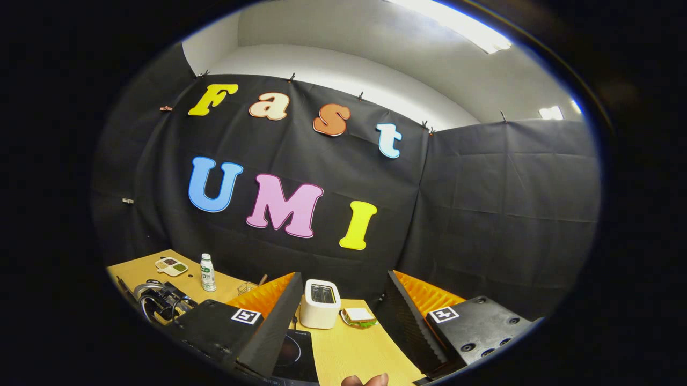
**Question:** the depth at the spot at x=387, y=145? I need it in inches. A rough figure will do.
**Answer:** Around 43 inches

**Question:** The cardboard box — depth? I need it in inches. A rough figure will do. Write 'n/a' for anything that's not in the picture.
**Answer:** n/a

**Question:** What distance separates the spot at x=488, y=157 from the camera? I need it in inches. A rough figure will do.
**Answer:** Around 30 inches

